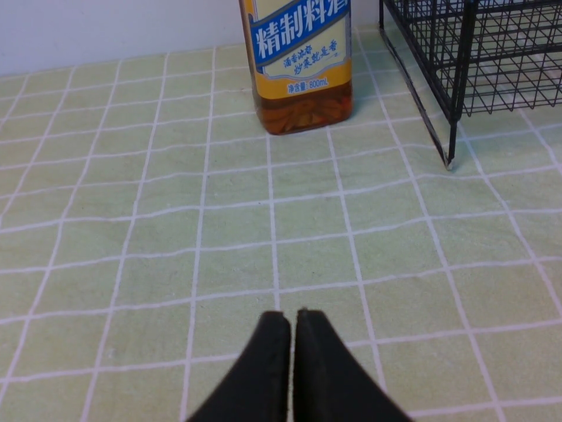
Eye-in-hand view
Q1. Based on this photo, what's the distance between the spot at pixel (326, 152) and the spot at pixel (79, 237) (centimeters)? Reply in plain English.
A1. Roughly 18.6 cm in a straight line.

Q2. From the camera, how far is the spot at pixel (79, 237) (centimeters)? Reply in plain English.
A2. 34.9 cm or so.

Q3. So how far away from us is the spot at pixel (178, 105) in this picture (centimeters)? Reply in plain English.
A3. The depth is 47.8 cm.

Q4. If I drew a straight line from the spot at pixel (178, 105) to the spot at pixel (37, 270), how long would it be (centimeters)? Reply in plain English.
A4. Just about 20.8 cm.

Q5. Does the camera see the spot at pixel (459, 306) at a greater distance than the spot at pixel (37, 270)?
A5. no

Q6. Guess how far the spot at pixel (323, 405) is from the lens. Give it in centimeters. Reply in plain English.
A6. About 7.8 cm.

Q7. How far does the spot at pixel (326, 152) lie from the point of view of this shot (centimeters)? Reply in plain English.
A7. About 40.2 cm.

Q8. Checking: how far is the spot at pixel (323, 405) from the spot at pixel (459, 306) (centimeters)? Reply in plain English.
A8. Best guess: 22.3 cm.

